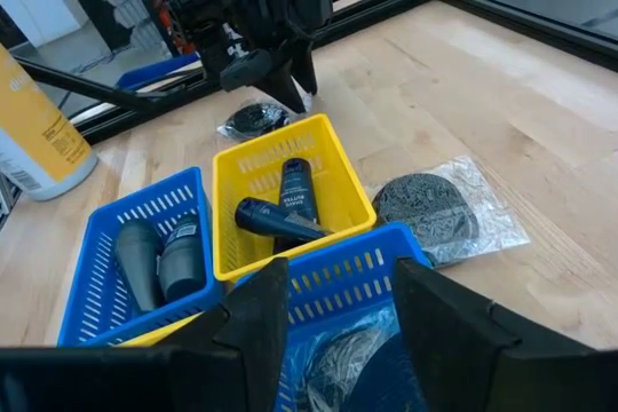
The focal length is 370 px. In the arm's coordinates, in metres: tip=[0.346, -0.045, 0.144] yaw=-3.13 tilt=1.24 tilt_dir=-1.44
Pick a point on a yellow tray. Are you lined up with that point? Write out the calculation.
Yellow tray: pixel (247, 165)
Spot straight below the gripper: below the picture
Gap right in the picture ≈ -0.098 m
Gap up in the picture ≈ 0.224 m
Picture right, in the arm's axes = (cos(yaw), sin(yaw)) = (cos(-3.13), sin(-3.13)) = (-1.000, -0.012)
Picture up, in the arm's axes = (-sin(yaw), cos(yaw)) = (0.012, -1.000)
Move = gap right * picture right + gap up * picture up = -0.098 * (-1.000, -0.012) + 0.224 * (0.012, -1.000) = (0.101, -0.223) m
Target = tip + move = (0.346, -0.045) + (0.101, -0.223) = (0.447, -0.268) m
Distance to move = sqrt(0.101^2 + (-0.223)^2) = 0.245 m
Lined up (within 0.02 m)? 0.245 >= 0.02, so no
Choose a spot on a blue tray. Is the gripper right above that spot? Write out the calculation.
Blue tray: pixel (102, 319)
Spot straight below the gripper: below the picture
Gap right in the picture ≈ -0.209 m
Gap up in the picture ≈ 0.085 m
Picture right, in the arm's axes = (cos(yaw), sin(yaw)) = (cos(-3.13), sin(-3.13)) = (-1.000, -0.012)
Picture up, in the arm's axes = (-sin(yaw), cos(yaw)) = (0.012, -1.000)
Move = gap right * picture right + gap up * picture up = -0.209 * (-1.000, -0.012) + 0.085 * (0.012, -1.000) = (0.210, -0.082) m
Target = tip + move = (0.346, -0.045) + (0.210, -0.082) = (0.556, -0.127) m
Distance to move = sqrt(0.210^2 + (-0.082)^2) = 0.225 m
Lined up (within 0.02 m)? 0.225 >= 0.02, so no
